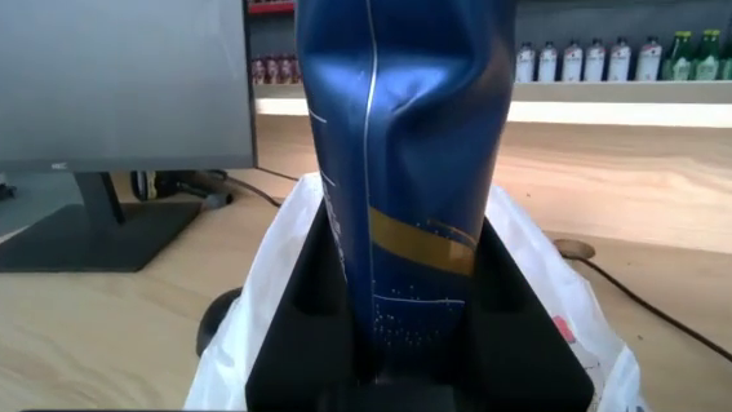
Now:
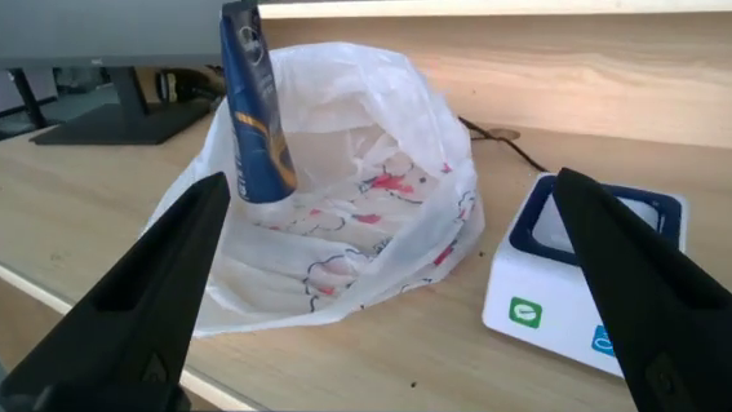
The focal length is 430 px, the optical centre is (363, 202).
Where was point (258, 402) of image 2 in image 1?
out of view
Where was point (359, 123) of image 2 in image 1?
hidden
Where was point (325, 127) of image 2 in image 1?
hidden
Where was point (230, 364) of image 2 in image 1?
out of view
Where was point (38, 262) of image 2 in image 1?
out of view
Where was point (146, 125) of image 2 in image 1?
[121, 239]
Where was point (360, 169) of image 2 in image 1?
hidden
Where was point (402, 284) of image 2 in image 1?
out of view
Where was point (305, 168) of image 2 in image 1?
hidden
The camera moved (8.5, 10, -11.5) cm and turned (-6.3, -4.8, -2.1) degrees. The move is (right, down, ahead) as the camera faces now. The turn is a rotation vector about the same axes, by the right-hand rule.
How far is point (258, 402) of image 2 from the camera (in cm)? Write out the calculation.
Match in image 1: out of view, so can't triangulate
Estimated depth ≈ 25.6 cm
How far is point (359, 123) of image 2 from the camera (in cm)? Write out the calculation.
Match in image 1: hidden, so can't triangulate
Estimated depth ≈ 51.6 cm
